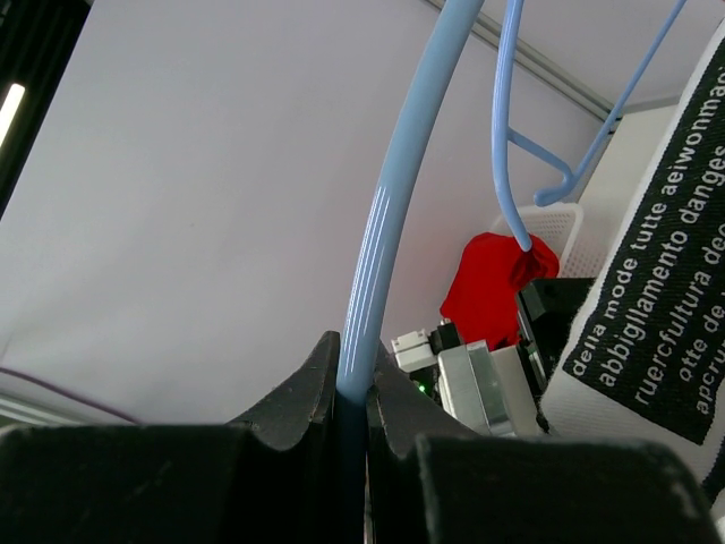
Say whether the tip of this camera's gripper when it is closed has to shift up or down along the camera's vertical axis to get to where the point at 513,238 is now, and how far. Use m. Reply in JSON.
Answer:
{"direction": "up", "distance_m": 0.084}

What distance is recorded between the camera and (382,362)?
0.360 ft

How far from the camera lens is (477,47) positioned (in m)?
0.846

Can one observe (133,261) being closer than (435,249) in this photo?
Yes

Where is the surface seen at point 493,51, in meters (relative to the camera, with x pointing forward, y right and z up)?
(0.854, 0.254, 0.435)

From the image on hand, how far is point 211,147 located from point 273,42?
0.214 meters

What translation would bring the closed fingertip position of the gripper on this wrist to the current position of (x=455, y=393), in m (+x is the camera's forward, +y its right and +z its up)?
(0.050, 0.046, -0.033)

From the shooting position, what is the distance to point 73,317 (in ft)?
2.625

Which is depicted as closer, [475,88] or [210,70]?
[210,70]

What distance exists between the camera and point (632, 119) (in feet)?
2.709

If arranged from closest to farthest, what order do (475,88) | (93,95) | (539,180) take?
(93,95)
(475,88)
(539,180)

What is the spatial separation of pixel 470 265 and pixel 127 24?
2.401 feet

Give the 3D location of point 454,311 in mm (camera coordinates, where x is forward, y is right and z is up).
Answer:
(879, 183, -70)

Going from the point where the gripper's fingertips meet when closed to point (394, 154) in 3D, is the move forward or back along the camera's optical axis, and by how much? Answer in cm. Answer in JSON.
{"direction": "back", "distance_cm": 5.6}

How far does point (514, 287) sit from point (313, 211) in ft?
1.282

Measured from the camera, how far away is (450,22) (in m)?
0.093

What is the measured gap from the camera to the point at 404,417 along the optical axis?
7.8cm

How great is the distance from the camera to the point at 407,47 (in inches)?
32.17

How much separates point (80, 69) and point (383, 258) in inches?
33.52

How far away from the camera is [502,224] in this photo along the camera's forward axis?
2.968 feet

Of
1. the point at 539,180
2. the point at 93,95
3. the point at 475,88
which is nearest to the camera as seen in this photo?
the point at 93,95

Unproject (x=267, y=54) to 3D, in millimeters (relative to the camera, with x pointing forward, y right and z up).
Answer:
(774, -166, 388)

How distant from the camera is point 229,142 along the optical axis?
0.792 m

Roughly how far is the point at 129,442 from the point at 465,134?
0.921m

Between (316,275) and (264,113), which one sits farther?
(316,275)

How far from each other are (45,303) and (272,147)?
1.614 ft

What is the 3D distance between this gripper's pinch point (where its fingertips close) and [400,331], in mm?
799
